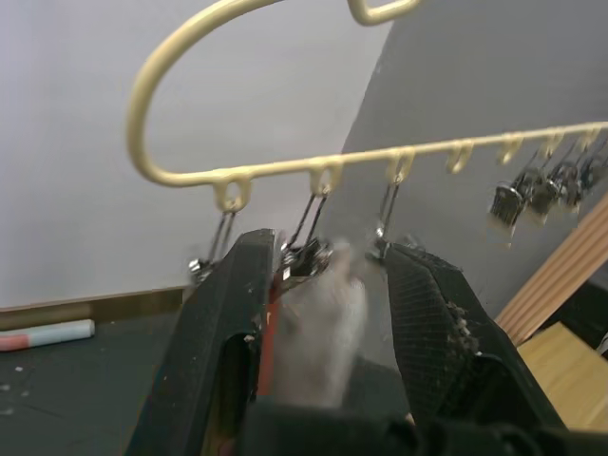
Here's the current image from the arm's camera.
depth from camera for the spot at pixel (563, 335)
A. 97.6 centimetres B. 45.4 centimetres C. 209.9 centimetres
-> B. 45.4 centimetres
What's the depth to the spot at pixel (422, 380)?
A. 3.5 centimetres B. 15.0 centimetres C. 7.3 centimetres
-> C. 7.3 centimetres
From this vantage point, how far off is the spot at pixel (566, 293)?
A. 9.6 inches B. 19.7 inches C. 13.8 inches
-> B. 19.7 inches
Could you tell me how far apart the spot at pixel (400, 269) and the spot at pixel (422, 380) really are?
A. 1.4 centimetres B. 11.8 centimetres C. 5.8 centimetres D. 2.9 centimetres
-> D. 2.9 centimetres
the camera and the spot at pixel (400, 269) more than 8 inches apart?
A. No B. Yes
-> A. No
